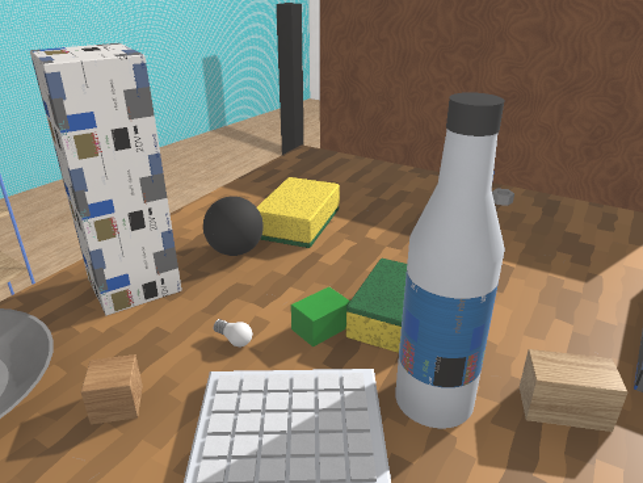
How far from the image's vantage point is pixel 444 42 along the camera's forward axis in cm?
80.6

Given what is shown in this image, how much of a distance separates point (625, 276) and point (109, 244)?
0.523m

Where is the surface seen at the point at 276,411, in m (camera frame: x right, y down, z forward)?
(-0.032, 0.122, 0.373)

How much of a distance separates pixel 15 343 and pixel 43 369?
0.223 feet

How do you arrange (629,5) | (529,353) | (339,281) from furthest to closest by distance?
(629,5), (339,281), (529,353)

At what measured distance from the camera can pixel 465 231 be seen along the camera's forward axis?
12.08 inches

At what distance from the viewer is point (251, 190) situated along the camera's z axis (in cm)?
75.0

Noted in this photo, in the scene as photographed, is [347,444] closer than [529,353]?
Yes

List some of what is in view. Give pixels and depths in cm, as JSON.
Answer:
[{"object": "sponge", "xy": [378, 306], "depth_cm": 44.8}, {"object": "block", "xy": [571, 390], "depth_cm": 36.3}, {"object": "ball", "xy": [232, 226], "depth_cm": 55.0}]

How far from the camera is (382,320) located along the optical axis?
0.438m

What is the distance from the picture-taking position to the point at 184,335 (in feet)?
1.540

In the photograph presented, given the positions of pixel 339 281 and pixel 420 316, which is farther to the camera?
pixel 339 281

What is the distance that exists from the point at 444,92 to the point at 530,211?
26.5cm

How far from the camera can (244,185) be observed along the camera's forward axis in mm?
767

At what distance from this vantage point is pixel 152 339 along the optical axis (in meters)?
0.465

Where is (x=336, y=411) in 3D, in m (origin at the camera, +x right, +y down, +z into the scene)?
(0.011, 0.122, 0.374)

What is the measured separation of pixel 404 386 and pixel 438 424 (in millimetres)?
36

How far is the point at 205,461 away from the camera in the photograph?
13.17 inches
